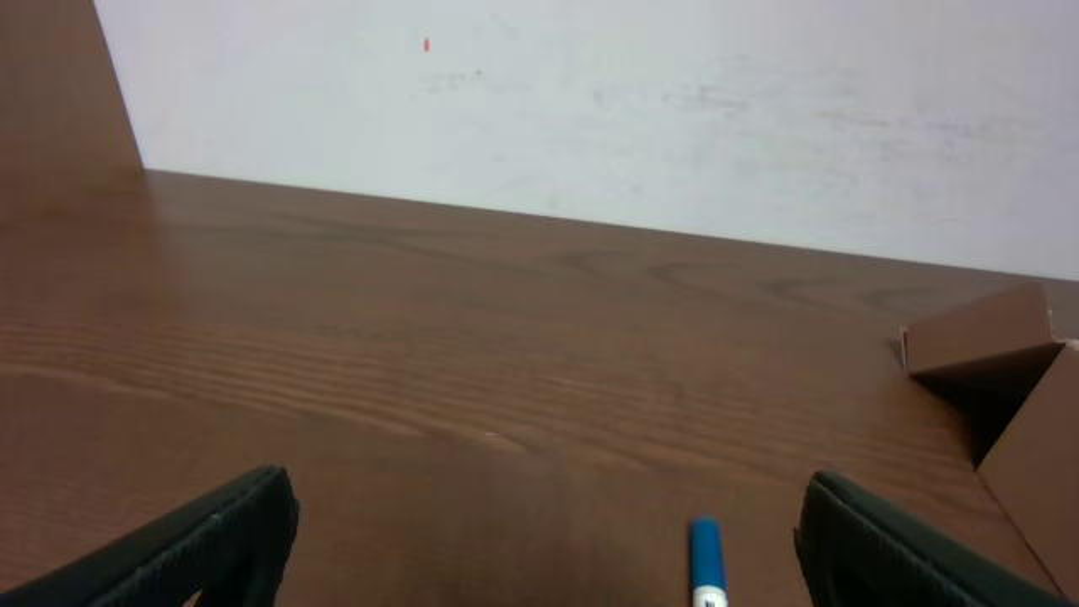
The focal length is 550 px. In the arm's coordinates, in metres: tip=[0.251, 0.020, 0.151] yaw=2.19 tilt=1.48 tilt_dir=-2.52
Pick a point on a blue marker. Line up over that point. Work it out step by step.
Blue marker: pixel (705, 548)
Where the gripper would land: below the image
Offset right in the image ≈ 0.093 m
Offset up in the image ≈ 0.102 m
Image right, in the arm's axes = (cos(yaw), sin(yaw)) = (cos(2.19), sin(2.19)) = (-0.580, 0.814)
Image up, in the arm's axes = (-sin(yaw), cos(yaw)) = (-0.814, -0.580)
Move = offset right × image right + offset up × image up = 0.093 × (-0.580, 0.814) + 0.102 × (-0.814, -0.580) = (-0.137, 0.017) m
Goal = tip + move = (0.251, 0.020) + (-0.137, 0.017) = (0.114, 0.037) m
Length of the move = √((-0.137)² + 0.017²) = 0.138 m
Lined up before moving (within 0.02 m)? 0.138 ≥ 0.02, so no
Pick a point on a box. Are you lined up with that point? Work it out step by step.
Box: pixel (987, 354)
Where the gripper would land: below the image
Offset right in the image ≈ 0.284 m
Offset up in the image ≈ 0.209 m
Image right, in the arm's axes = (cos(yaw), sin(yaw)) = (cos(2.19), sin(2.19)) = (-0.580, 0.814)
Image up, in the arm's axes = (-sin(yaw), cos(yaw)) = (-0.814, -0.580)
Move = offset right × image right + offset up × image up = 0.284 × (-0.580, 0.814) + 0.209 × (-0.814, -0.580) = (-0.335, 0.110) m
Goal = tip + move = (0.251, 0.020) + (-0.335, 0.110) = (-0.084, 0.130) m
Length of the move = √((-0.335)² + 0.110²) = 0.353 m
Lined up (within 0.02 m)? 0.353 ≥ 0.02, so no
